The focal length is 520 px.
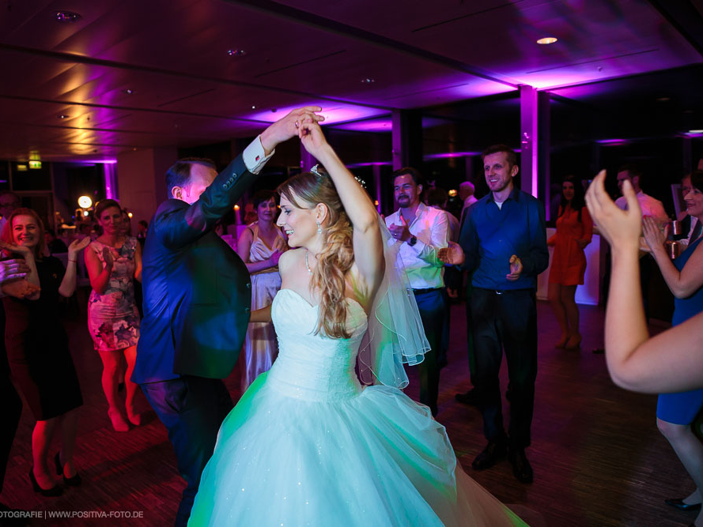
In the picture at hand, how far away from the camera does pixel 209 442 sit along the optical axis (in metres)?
2.04

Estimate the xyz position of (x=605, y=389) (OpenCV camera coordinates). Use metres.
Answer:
(2.05, 1.02, 4.20)

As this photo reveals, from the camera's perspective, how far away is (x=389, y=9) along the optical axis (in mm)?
4706

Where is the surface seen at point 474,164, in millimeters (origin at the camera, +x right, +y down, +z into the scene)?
(2692, -2158, 11303)

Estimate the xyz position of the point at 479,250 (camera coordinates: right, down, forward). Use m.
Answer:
(0.77, -0.08, 3.11)

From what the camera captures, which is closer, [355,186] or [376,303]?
[355,186]

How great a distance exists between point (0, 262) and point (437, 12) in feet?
13.7

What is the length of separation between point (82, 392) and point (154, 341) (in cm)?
301

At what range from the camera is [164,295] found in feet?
6.59

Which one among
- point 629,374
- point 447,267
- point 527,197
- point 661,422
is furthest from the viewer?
point 447,267

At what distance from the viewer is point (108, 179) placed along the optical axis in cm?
1817

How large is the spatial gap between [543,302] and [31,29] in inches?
287

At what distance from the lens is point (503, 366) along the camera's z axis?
16.1 ft

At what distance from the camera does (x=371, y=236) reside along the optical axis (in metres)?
1.67

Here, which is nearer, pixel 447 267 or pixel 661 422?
pixel 661 422

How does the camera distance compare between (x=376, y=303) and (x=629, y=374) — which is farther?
(x=376, y=303)

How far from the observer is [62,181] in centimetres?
1773

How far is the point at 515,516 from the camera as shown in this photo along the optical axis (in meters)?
2.12

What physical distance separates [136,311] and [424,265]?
2.09 metres

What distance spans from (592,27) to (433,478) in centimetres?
526

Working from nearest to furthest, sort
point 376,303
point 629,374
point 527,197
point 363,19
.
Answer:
point 629,374 < point 376,303 < point 527,197 < point 363,19

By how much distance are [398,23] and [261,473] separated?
186 inches

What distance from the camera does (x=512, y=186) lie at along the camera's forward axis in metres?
3.05
